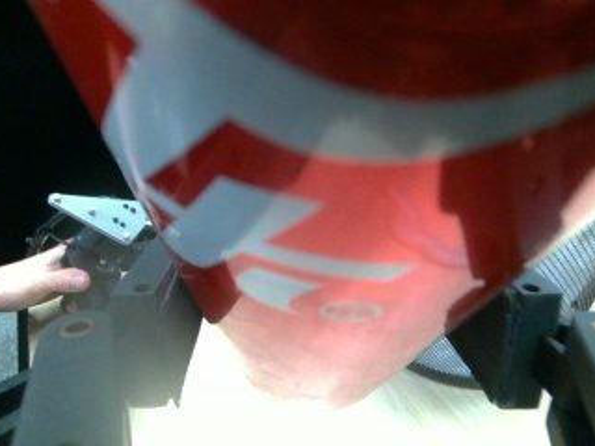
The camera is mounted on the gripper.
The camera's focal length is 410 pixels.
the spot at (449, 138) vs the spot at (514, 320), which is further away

the spot at (514, 320)

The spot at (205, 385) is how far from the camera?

350 millimetres

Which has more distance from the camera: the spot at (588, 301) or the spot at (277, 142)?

the spot at (588, 301)

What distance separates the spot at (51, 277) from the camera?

344 millimetres

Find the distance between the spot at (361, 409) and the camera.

316 millimetres

